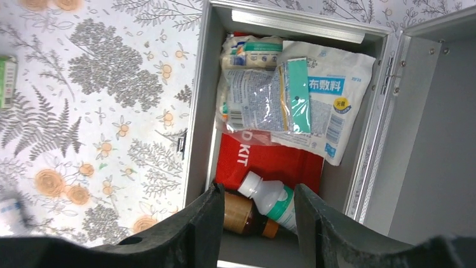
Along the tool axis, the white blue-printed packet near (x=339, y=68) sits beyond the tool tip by 0.146 m.
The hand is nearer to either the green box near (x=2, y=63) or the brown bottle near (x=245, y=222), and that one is the brown bottle.
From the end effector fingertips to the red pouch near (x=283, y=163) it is 0.197 m.
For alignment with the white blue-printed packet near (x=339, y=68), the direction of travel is right.
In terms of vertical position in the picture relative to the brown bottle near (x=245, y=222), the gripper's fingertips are further up.
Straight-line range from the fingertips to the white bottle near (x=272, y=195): 0.175 m.
